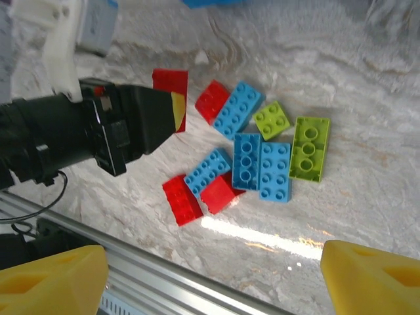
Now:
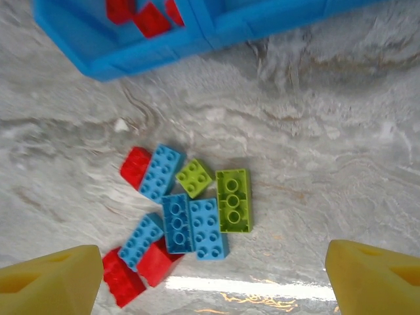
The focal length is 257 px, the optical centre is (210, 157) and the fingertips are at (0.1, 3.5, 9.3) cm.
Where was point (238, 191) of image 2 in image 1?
[316, 141]
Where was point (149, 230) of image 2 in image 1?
[217, 163]
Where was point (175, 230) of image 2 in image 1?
[243, 167]
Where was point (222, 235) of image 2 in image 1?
[288, 181]
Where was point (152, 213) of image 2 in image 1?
[221, 149]
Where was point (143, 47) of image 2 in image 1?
out of view
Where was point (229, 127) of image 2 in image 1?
[318, 73]
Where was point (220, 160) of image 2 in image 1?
[301, 107]
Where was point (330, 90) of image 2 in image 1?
out of view
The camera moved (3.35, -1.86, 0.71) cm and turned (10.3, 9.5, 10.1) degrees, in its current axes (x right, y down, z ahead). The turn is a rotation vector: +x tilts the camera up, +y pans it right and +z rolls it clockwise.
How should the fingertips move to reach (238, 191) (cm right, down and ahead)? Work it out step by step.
Match in image 1: (316, 141)
Lens distortion: small
Without the rotation = (316, 141) rotated by (-10.3, -9.5, -10.1) degrees = (269, 173)
Disparity in x = 269 - 238 = 31 px
Pixels from centre = 269 - 210 = 59 px
Depth = (focal length * move right - pixels from centre * move ahead) / disparity = (257 * 3.35 - 59 * 0.71) / 31 = (860.95 - 41.89) / 31 = 819.06 / 31 = 26.4 cm
Right of the camera = (x - centre x) * depth / focal length = (238 - 210) * 26.4 / 257 = 2.9 cm
Down from the camera = (y - centre y) * depth / focal length = (191 - 157) * 26.4 / 257 = 3.5 cm
Offset = (right, down, depth) - fingertips = (2.9, 3.5, 26.4) - (0.1, 3.5, 9.3) = (2.8, 0.0, 17.1) cm
Between the fingers? no
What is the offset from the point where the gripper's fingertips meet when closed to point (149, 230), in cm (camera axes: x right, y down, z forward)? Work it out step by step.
Match in image 1: (217, 163)
Lens distortion: small
Without the rotation = (217, 163) rotated by (-10.3, -9.5, -10.1) degrees = (179, 213)
Disparity in x = 179 - 149 = 30 px
Pixels from centre = 179 - 210 = -31 px
Depth = (focal length * move right - pixels from centre * move ahead) / disparity = (257 * 3.35 - (-31) * 0.71) / 30 = (860.95 - (-22.01)) / 30 = 882.96 / 30 = 29.4 cm
Right of the camera = (x - centre x) * depth / focal length = (149 - 210) * 29.4 / 257 = -7.0 cm
Down from the camera = (y - centre y) * depth / focal length = (230 - 157) * 29.4 / 257 = 8.4 cm
Offset = (right, down, depth) - fingertips = (-7.0, 8.4, 29.4) - (0.1, 3.5, 9.3) = (-7.1, 4.9, 20.1) cm
Between the fingers? no
